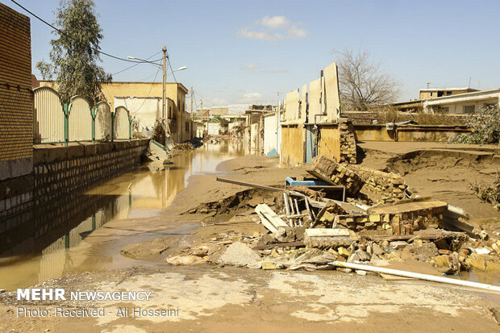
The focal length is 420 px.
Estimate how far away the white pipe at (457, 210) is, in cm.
783.4
